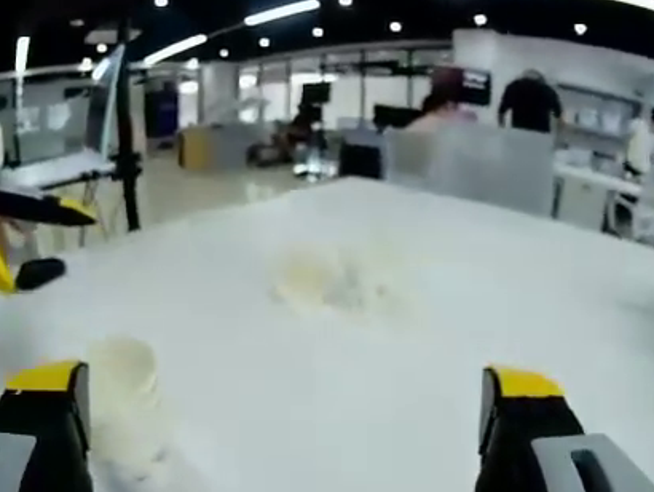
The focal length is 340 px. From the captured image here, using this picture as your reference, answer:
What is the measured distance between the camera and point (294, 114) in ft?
18.566

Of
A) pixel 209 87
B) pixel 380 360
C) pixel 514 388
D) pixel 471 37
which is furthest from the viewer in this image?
pixel 209 87

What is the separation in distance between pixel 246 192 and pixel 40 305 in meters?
4.004

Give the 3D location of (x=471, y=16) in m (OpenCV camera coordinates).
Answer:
(2.327, -3.334, 3.891)

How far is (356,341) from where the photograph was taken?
1.222 feet

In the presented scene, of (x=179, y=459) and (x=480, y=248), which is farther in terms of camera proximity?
(x=480, y=248)

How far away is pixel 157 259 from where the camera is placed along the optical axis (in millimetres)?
527

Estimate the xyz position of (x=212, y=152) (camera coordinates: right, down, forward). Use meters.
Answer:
(-1.843, -1.522, 5.135)

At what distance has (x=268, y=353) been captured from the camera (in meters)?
0.341

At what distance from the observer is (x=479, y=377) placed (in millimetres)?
313

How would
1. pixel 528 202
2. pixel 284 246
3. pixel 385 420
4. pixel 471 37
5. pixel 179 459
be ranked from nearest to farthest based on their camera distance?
pixel 179 459 < pixel 385 420 < pixel 284 246 < pixel 528 202 < pixel 471 37

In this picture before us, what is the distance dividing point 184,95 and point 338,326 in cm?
608.7

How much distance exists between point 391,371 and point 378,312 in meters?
0.112

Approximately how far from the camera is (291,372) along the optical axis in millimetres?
317

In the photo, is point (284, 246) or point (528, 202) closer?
point (284, 246)

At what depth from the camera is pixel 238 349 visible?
1.128 feet

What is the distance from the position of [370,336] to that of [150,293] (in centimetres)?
30.2

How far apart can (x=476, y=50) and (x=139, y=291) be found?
5.409m

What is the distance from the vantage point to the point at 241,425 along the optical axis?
248 mm

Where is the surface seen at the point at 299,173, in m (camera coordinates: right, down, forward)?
(-0.439, -1.170, 5.349)

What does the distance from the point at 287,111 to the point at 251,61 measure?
1162 mm

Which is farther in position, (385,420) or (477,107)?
(477,107)

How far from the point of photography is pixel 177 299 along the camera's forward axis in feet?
1.373
